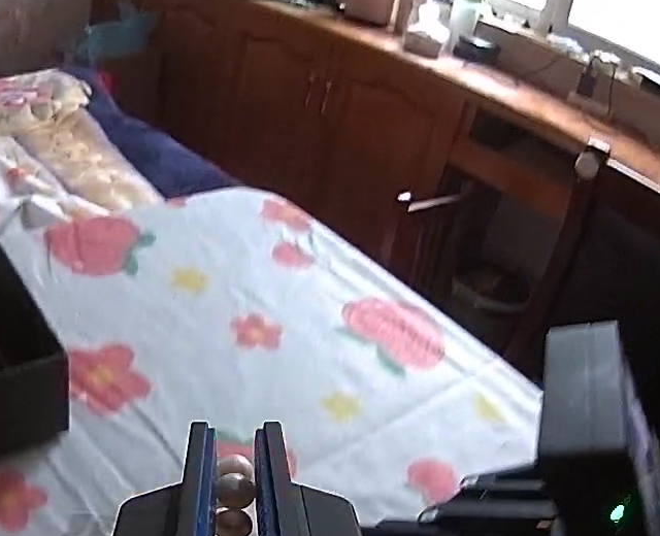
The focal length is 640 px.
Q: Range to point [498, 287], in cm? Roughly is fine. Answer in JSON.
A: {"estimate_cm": 168}
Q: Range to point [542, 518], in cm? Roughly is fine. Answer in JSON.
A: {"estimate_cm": 25}
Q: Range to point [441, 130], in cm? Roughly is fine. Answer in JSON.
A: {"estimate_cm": 142}
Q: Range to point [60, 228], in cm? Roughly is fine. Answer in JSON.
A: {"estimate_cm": 45}
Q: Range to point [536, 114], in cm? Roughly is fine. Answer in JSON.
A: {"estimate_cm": 129}
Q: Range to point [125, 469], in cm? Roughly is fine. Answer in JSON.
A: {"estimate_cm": 29}
